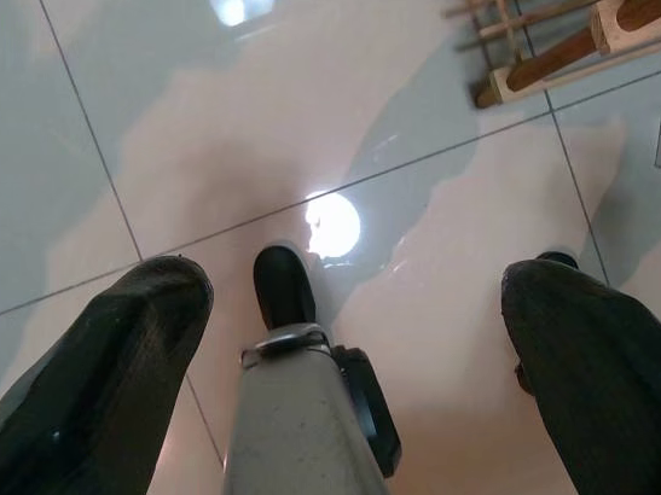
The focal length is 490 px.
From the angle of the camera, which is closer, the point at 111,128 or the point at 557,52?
the point at 557,52

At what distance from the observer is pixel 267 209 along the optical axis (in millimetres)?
665

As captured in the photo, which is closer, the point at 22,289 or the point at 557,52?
the point at 557,52

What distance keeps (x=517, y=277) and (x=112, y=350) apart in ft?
0.246

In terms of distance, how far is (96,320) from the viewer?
0.069m

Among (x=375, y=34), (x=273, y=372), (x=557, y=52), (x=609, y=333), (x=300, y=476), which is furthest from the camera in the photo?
(x=375, y=34)

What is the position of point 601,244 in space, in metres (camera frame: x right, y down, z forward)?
(0.380, -0.004, 0.688)

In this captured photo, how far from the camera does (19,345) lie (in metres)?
0.673

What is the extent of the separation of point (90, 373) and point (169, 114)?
0.643m

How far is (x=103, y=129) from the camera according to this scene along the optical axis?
2.110 feet

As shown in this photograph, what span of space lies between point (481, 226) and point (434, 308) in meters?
0.132

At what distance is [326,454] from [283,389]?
0.059 meters

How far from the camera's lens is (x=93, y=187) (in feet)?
2.135

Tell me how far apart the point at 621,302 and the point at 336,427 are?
154 millimetres

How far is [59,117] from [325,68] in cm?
36.6

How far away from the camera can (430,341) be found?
694mm

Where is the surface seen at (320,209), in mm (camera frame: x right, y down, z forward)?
(-12, -51, 669)

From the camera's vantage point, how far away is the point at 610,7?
38.9 centimetres

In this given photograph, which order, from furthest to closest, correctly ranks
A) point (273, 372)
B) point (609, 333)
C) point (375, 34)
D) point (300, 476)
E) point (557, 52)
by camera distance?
point (375, 34) > point (557, 52) > point (273, 372) > point (300, 476) > point (609, 333)

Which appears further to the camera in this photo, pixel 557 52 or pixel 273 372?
pixel 557 52

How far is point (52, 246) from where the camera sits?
658 millimetres

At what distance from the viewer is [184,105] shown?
2.115ft

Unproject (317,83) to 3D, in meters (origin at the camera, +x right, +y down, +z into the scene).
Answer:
(-0.017, -0.220, 0.649)
